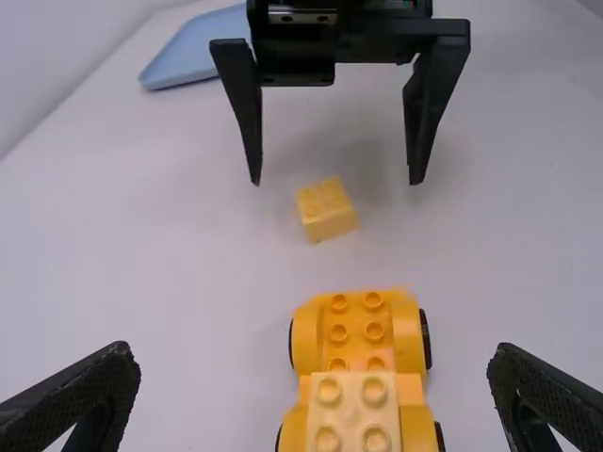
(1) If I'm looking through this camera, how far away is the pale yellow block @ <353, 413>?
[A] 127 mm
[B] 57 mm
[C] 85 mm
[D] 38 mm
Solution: A
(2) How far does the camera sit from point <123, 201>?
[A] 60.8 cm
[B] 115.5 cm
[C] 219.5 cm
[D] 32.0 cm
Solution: D
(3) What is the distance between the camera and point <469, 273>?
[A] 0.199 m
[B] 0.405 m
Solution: A
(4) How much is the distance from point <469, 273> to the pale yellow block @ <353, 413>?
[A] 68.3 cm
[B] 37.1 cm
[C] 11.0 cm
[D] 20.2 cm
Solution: C
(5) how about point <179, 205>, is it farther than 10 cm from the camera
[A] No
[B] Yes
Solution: B
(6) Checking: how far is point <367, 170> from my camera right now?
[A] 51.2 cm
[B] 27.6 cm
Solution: B
